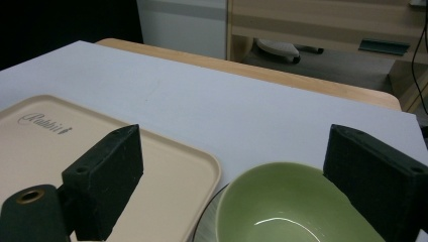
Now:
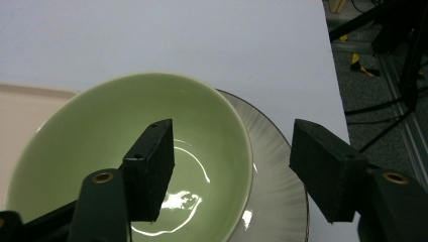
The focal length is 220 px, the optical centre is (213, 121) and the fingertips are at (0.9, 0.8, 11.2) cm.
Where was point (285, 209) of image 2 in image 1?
out of view
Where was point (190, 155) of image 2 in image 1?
[306, 231]
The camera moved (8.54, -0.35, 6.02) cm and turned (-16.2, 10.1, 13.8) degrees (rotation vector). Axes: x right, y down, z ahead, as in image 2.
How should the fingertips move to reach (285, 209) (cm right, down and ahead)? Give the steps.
Match in image 1: out of view, so can't triangulate
Estimated depth ~ 14.4 cm
Right of the camera = (x - centre x) * depth / focal length = (285 - 213) * 14.4 / 220 = 4.7 cm
Down from the camera = (y - centre y) * depth / focal length = (209 - 121) * 14.4 / 220 = 5.8 cm
Offset = (right, down, depth) - fingertips = (4.7, 5.8, 14.4) - (0.9, 0.8, 11.2) = (3.8, 5.0, 3.2) cm
Is that point where the fingertips would close? no
